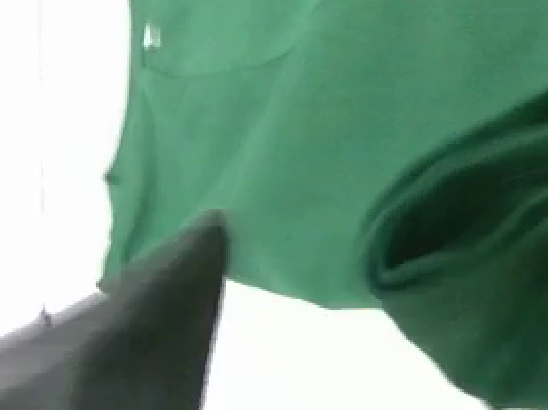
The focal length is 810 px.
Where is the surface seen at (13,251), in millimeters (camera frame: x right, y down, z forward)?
(-150, 26, 512)

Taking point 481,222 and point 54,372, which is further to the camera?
point 481,222

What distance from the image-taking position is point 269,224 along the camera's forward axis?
10.67 inches

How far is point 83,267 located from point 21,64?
128 millimetres

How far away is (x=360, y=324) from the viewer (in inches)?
10.95

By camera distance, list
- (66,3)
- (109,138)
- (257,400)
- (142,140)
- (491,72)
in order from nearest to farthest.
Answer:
(491,72)
(257,400)
(142,140)
(109,138)
(66,3)

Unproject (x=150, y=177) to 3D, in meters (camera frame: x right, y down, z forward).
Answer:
(-0.054, -0.013, 0.377)

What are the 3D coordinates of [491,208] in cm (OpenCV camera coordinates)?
(4.5, 0.1, 16.3)

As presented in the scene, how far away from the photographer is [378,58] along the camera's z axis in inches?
8.94

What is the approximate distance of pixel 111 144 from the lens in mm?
434

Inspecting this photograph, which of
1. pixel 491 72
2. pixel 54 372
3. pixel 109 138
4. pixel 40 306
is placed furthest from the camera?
pixel 40 306

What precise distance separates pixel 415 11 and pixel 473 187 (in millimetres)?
71

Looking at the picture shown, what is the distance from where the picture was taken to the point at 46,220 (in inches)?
20.49

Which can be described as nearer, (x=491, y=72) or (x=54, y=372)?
(x=54, y=372)

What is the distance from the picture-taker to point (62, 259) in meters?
0.503

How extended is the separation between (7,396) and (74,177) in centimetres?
41.3

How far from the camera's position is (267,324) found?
1.069 ft

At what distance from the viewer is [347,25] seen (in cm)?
23.4

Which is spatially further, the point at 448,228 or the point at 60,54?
the point at 60,54

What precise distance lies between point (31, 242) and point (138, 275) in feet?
1.369

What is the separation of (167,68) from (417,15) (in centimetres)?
17.4

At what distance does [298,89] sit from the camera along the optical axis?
25.3 cm
